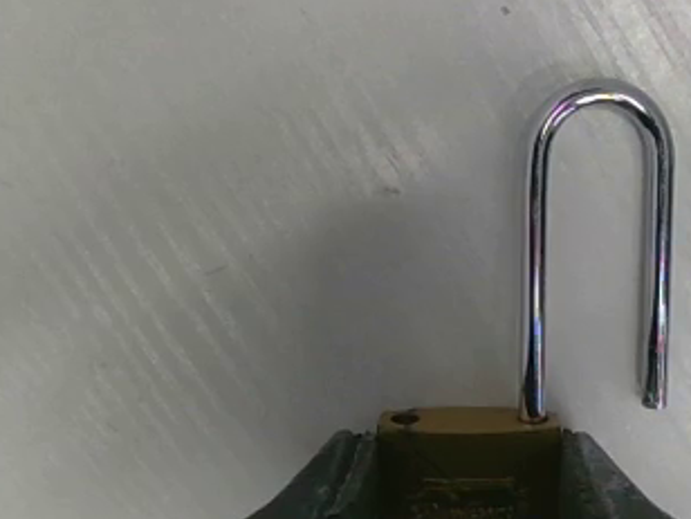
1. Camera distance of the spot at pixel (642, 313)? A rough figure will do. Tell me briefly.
I'd say 14 centimeters.
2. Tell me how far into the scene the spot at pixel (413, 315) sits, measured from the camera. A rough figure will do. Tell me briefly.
Roughly 15 centimeters from the viewpoint.
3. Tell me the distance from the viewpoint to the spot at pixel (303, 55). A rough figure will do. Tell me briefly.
That's 14 centimeters.
